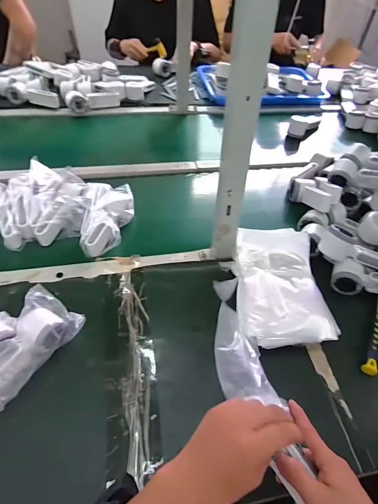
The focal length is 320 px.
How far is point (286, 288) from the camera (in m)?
0.563
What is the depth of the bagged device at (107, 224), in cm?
69.7
